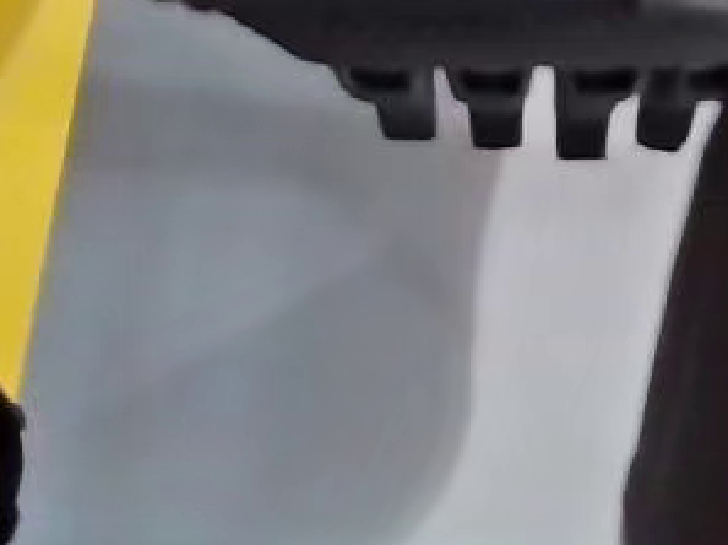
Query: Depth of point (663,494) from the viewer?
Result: Estimated at 6.6 centimetres.
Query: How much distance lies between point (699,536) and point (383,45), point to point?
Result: My estimate is 5.1 centimetres.
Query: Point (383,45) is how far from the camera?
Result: It's roughly 6.3 centimetres from the lens.
